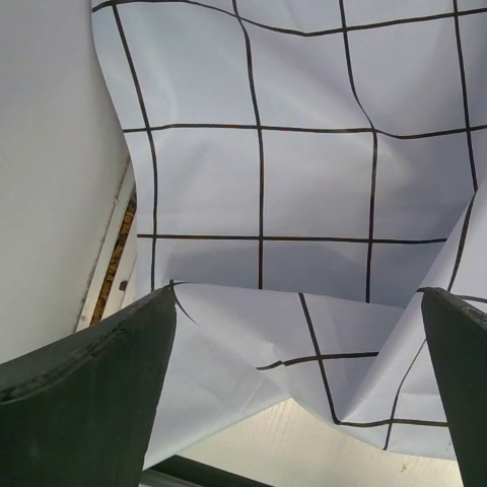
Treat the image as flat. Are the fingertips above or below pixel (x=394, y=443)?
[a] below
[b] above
[b]
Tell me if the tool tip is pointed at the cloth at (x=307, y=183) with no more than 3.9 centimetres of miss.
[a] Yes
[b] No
[b]
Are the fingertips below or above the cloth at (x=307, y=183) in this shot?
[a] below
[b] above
[a]
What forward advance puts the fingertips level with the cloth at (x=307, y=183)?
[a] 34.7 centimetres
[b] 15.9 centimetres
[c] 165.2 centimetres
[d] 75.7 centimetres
[b]
